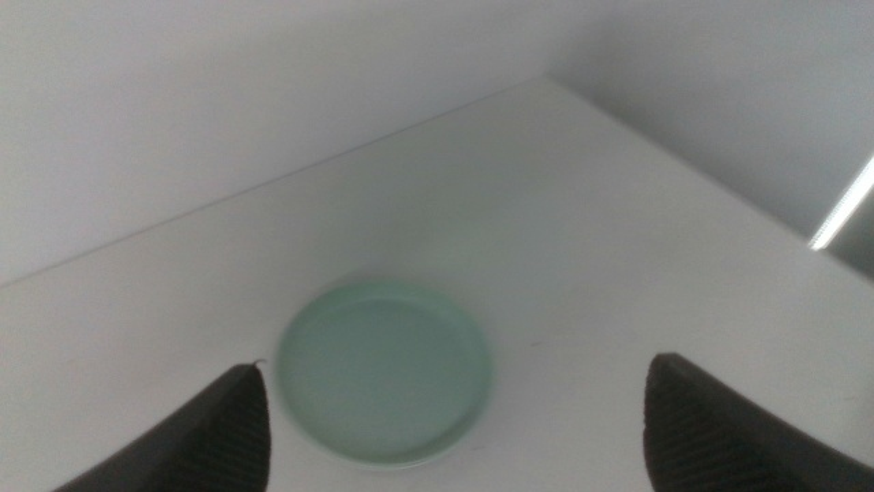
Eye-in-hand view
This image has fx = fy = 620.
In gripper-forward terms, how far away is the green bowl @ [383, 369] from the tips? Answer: 14.8 inches
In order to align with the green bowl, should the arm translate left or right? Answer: left
